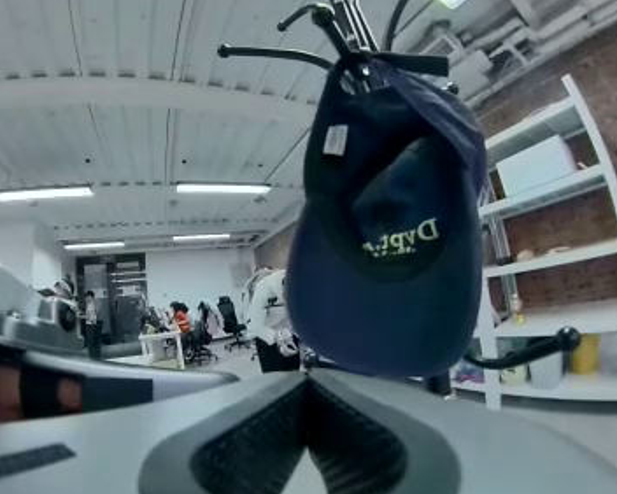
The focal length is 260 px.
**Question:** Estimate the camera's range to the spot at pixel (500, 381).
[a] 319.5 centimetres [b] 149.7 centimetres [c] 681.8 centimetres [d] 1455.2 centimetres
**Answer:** b

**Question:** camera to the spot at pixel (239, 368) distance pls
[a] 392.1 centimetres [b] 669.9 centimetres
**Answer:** a

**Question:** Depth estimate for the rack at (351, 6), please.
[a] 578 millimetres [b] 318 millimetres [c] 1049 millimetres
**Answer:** b

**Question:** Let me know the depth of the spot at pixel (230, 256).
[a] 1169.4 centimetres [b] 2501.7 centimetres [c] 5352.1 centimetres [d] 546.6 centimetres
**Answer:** d

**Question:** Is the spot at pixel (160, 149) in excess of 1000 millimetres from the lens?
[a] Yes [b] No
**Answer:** a

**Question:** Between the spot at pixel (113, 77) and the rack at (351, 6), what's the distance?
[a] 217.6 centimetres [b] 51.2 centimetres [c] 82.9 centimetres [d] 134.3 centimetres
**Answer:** a

